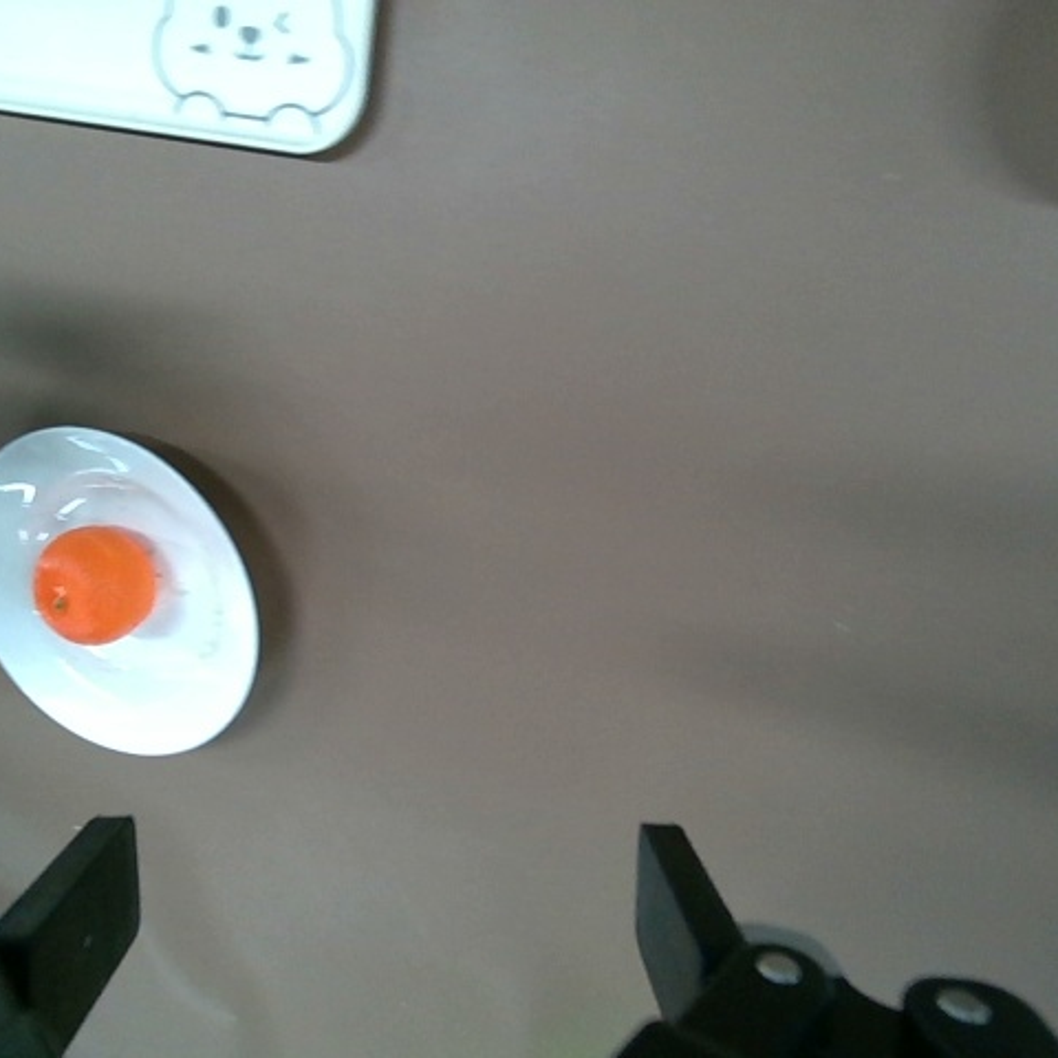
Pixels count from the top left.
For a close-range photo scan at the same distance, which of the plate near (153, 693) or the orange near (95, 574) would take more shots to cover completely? the plate
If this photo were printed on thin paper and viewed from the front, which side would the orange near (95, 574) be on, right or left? left
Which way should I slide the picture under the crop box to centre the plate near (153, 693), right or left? right
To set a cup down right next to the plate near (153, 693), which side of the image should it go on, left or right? left
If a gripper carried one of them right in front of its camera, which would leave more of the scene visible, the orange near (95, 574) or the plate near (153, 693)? the orange
